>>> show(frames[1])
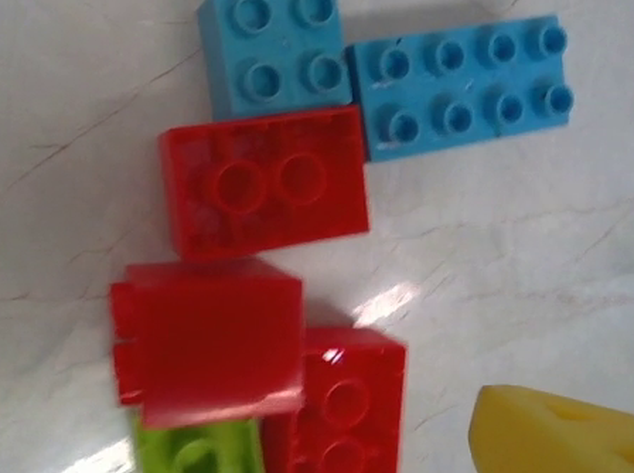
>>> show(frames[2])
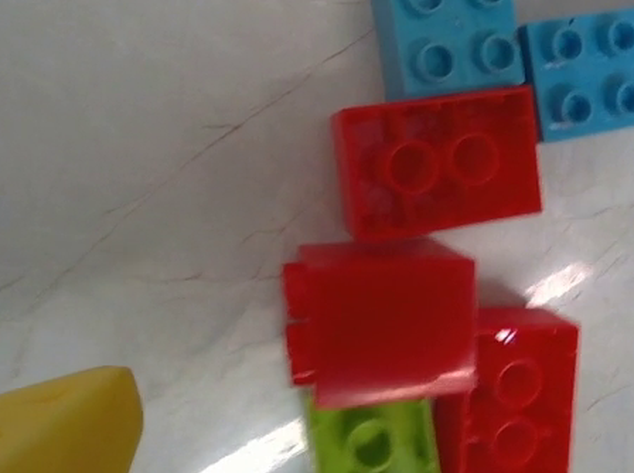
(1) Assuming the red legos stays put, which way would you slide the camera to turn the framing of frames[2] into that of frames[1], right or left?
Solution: right
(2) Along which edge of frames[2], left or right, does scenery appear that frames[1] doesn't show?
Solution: left
